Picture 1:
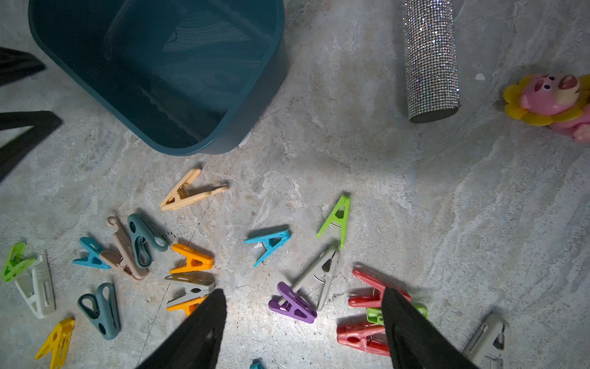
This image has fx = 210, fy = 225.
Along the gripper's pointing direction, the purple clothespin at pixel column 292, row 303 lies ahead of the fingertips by 7.0 centimetres.
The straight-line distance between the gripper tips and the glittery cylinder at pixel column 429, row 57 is 20.4 centimetres.
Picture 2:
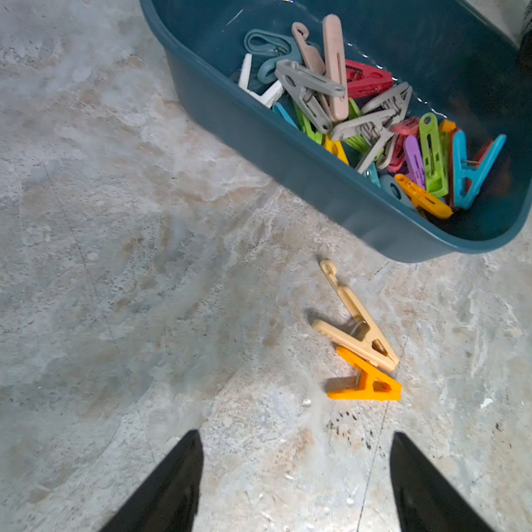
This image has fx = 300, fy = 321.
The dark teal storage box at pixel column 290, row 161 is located 13.1 centimetres from the end effector's fingertips.
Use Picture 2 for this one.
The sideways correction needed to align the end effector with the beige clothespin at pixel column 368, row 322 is 4.6 centimetres right.
